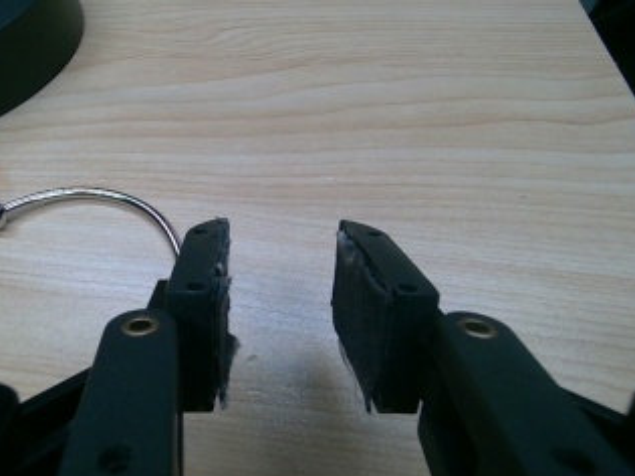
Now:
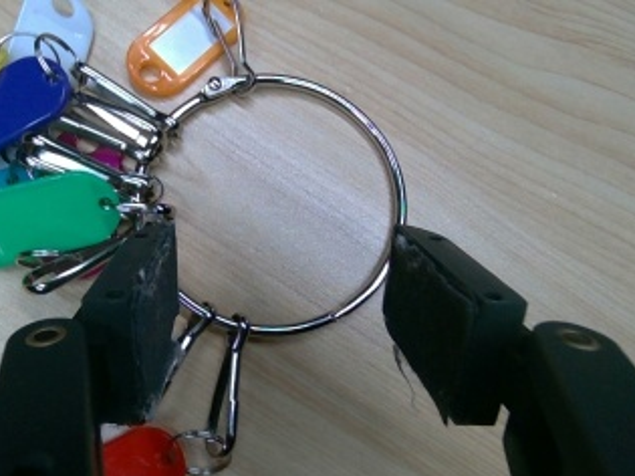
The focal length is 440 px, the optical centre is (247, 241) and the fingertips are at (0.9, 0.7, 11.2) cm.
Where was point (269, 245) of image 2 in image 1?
[54, 347]
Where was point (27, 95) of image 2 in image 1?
out of view
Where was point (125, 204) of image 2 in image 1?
out of view
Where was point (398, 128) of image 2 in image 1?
[159, 190]
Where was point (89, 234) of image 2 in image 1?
out of view
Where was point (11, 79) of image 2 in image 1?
out of view
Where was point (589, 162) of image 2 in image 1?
[349, 140]
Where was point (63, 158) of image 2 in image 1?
out of view
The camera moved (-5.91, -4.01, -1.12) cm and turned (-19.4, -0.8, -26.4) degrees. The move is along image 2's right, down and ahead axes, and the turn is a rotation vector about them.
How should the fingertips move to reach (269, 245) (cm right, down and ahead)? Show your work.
Match in image 1: (54, 347)
Lens distortion: small
With the camera's turn undone = (54, 347) rotated by (19.4, 0.8, 26.4) degrees = (66, 105)
Shift in x = 66 − 269 = -203 px
Pixels from centre = 66 − 247 = -181 px
Depth = (focal length × move right − pixels from centre × move ahead) / shift = (440 × (-5.91) − (-181) × (-1.12)) / (-203) = (-2600.4 − 202.72) / (-203) = -2803.12 / (-203) = 13.8 cm
Right of the camera = (x − centre x) × depth / focal length = (269 − 247) × 13.8 / 440 = 0.7 cm
Down from the camera = (y − centre y) × depth / focal length = (245 − 241) × 13.8 / 440 = 0.1 cm
Offset = (right, down, depth) − fingertips = (0.7, 0.1, 13.8) − (0.9, 0.7, 11.2) = (-0.2, -0.6, 2.6) cm
Between the fingers? no
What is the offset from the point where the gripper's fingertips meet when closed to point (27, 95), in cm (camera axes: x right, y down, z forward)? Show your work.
Match in image 1: out of view, so can't triangulate
Depth ≈ 11.8 cm
Right of the camera = (x − centre x) × depth / focal length = (27 − 247) × 11.8 / 440 = -5.9 cm
Down from the camera = (y − centre y) × depth / focal length = (95 − 241) × 11.8 / 440 = -3.9 cm
Offset = (right, down, depth) − fingertips = (-5.9, -3.9, 11.8) − (0.9, 0.7, 11.2) = (-6.8, -4.6, 0.6) cm
Between the fingers? no
